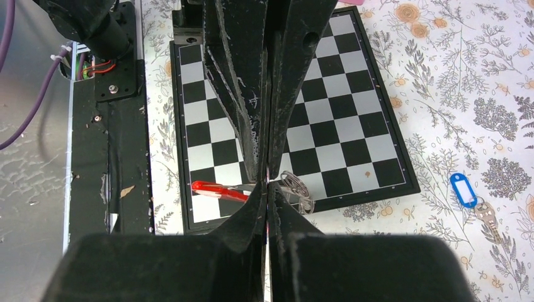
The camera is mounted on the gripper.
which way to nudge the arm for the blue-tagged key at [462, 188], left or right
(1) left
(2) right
(2) right
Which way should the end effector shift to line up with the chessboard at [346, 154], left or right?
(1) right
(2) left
(1) right
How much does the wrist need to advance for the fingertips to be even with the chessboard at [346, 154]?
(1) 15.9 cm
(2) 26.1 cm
(1) 15.9 cm
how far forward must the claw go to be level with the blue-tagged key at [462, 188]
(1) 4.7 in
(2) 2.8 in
(1) 4.7 in
